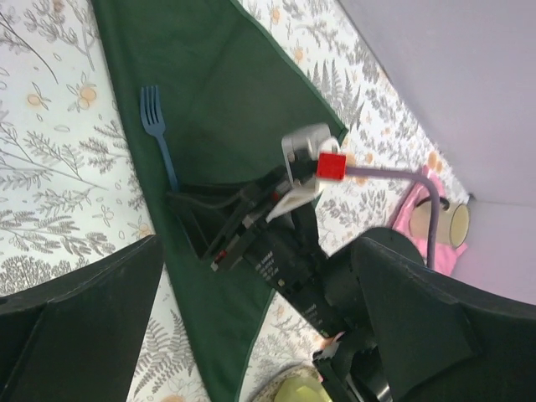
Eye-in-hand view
Is the gap between the fingertips and the fork smaller than 10cm? Yes or no?
No
